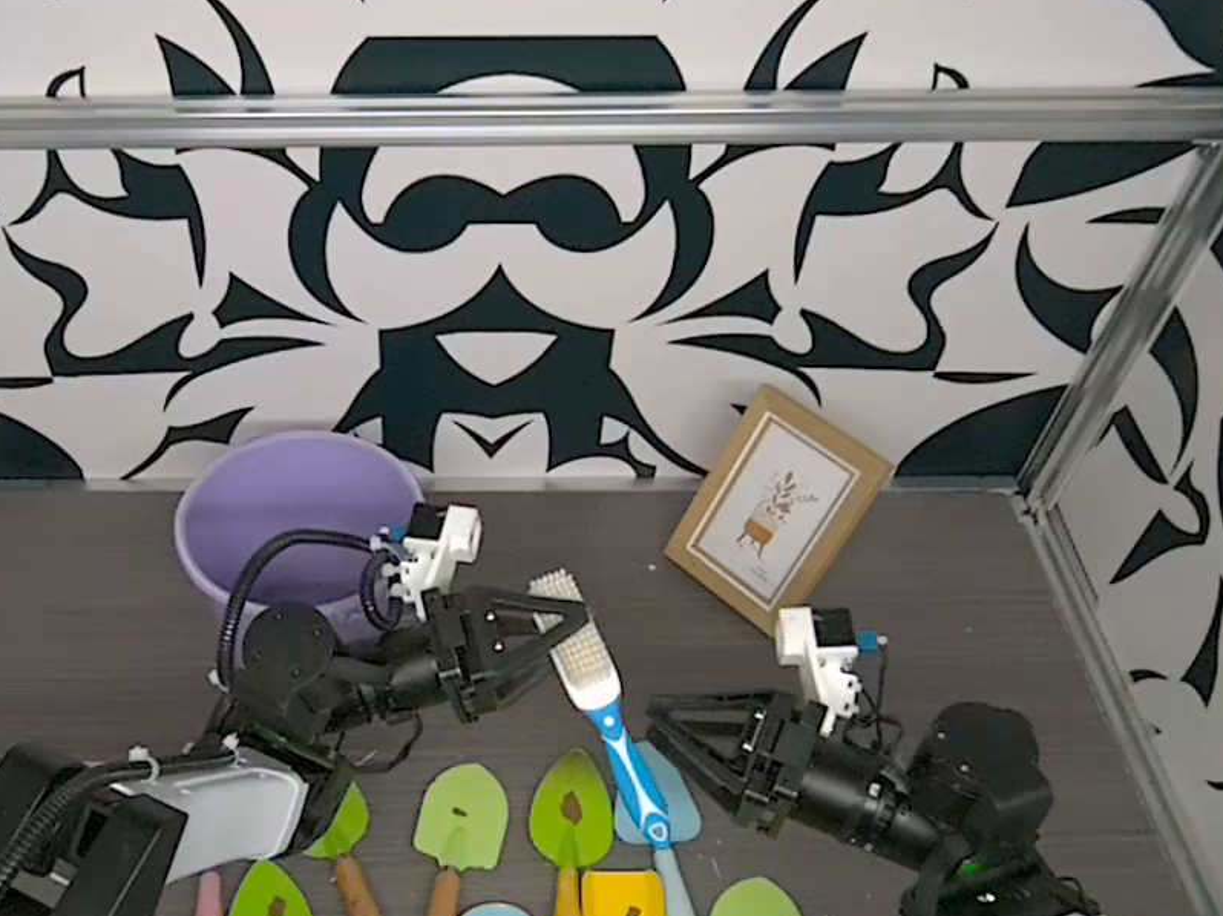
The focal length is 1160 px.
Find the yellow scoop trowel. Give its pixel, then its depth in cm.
(626, 915), 92.4 cm
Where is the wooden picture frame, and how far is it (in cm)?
(790, 497), 108.3 cm
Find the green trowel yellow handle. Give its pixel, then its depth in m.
(570, 804), 0.988 m
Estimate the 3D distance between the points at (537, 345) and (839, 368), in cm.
30.8
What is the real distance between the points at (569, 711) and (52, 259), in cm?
65.1
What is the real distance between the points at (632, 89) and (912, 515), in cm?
56.7
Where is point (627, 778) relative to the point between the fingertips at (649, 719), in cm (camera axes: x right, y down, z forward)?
-1.5, 3.8, -0.7
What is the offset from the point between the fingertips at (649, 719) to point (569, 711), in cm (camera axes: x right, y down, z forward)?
-5.1, -0.4, 0.6
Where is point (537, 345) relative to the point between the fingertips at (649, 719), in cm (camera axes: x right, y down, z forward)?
-4.1, -33.1, 38.6
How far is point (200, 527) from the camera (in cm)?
95.7
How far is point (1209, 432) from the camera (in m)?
1.012
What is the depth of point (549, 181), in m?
1.014
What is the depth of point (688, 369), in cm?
115.9
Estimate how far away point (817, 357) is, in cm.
116.1
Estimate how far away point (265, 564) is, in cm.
70.1
